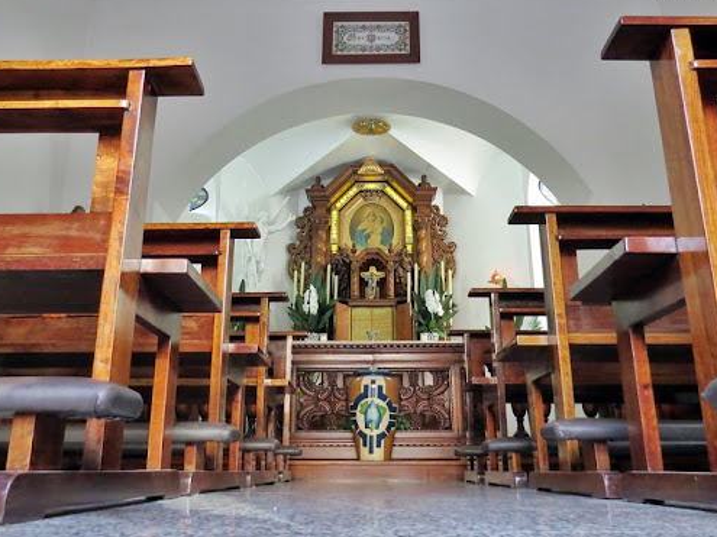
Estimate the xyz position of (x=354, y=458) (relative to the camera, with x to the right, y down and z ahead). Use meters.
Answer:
(-0.03, 1.22, 4.16)

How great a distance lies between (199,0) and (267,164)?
14.5 feet

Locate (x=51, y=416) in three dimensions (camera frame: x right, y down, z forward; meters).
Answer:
(-0.48, 0.23, 1.00)

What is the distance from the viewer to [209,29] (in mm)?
4077

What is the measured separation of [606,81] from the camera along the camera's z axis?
390cm

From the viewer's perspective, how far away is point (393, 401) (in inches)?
163

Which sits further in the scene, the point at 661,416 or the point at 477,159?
the point at 477,159

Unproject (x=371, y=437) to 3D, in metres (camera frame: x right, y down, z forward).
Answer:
(0.08, 1.07, 4.08)

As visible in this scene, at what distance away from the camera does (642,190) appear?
3.68 m

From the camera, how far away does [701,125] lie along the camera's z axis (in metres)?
1.27

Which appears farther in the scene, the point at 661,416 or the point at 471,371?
the point at 471,371

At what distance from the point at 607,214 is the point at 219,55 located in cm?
279

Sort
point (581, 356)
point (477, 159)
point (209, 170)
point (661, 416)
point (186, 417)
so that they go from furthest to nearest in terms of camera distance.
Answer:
1. point (477, 159)
2. point (209, 170)
3. point (186, 417)
4. point (661, 416)
5. point (581, 356)

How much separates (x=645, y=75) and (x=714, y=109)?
2.80 metres

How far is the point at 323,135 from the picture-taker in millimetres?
8352

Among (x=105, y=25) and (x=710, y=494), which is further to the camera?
(x=105, y=25)

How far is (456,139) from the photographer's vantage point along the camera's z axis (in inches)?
330

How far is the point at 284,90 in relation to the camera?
12.9ft

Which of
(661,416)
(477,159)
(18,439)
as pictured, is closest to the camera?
(18,439)

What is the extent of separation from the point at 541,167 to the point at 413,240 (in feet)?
14.6

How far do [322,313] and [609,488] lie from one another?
5.76m

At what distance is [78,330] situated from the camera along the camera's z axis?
6.07 feet

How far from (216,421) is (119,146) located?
94 centimetres
